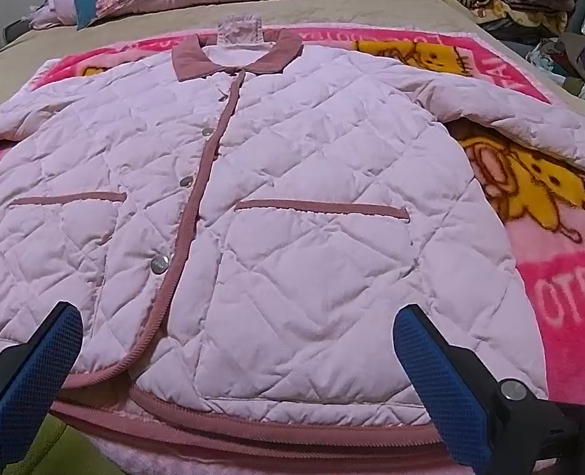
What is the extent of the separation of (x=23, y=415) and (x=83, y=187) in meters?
0.315

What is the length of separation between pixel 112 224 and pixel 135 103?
0.873 ft

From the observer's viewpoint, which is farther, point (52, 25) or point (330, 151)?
point (52, 25)

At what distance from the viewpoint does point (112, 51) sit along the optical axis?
0.733 m

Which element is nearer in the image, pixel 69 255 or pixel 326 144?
pixel 69 255

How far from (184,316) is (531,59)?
1.807 meters

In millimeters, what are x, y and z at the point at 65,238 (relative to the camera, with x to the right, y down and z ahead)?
(-190, 4, 282)

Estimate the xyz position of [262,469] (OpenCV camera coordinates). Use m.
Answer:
(-0.014, 0.152, 0.216)

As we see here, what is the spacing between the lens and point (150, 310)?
9.55 inches

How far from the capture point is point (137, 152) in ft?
1.231

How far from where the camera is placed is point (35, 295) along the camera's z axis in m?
0.242

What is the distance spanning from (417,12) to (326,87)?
2.662ft

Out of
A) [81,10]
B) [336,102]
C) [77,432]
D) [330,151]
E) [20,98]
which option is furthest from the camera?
[81,10]

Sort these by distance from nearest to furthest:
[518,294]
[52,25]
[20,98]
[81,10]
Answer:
[518,294] → [20,98] → [81,10] → [52,25]

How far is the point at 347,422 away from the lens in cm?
20.5

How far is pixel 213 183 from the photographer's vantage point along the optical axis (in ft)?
1.085

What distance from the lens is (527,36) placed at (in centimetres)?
142.2

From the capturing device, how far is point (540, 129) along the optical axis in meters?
0.383

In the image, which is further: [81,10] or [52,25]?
[52,25]

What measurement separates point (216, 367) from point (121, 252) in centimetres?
12.2

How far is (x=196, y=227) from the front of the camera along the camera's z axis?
294 mm

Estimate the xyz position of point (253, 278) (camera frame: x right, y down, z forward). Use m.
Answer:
(-0.025, 0.027, 0.254)

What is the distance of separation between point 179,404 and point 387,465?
137mm
